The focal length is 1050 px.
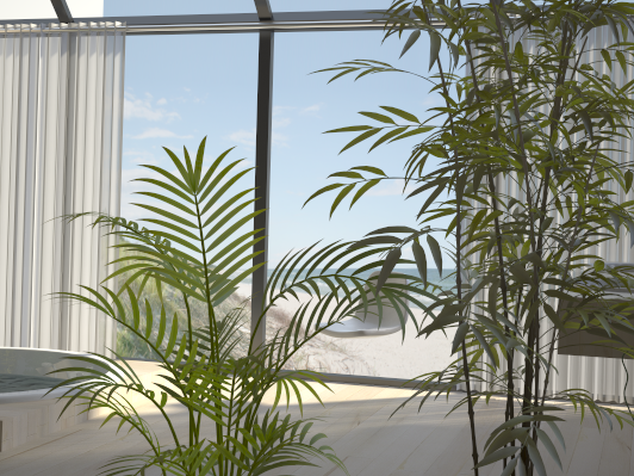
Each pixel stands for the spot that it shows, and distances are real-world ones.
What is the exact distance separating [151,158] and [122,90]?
959 cm

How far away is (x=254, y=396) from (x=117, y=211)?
4365mm

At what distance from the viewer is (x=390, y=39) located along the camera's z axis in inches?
642

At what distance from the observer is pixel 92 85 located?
647 centimetres

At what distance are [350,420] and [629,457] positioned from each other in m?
1.30

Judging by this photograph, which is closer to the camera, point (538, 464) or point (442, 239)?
point (538, 464)

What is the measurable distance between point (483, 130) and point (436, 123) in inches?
561

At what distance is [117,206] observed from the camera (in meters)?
6.47

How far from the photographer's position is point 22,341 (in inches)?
261

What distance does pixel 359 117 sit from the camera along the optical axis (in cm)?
1636

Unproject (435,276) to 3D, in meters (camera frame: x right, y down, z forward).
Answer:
(1.83, 0.58, 16.31)

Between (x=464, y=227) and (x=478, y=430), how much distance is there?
1287 mm

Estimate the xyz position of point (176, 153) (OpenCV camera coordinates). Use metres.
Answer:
(-2.13, -1.29, 16.04)

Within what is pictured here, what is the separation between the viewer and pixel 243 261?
2.27 m

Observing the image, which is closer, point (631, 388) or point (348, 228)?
point (631, 388)

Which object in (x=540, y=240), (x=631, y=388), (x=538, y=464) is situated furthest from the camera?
(x=631, y=388)

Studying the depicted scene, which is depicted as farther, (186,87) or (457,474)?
(186,87)

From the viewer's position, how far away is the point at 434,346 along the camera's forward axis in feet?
53.6

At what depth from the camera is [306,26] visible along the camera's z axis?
6.02m

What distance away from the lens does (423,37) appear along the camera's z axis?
16.2 m

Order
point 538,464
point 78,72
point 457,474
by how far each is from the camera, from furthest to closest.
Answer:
1. point 78,72
2. point 457,474
3. point 538,464

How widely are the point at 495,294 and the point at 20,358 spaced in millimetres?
4681

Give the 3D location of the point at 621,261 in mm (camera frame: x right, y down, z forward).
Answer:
(1576, 122, 5456)
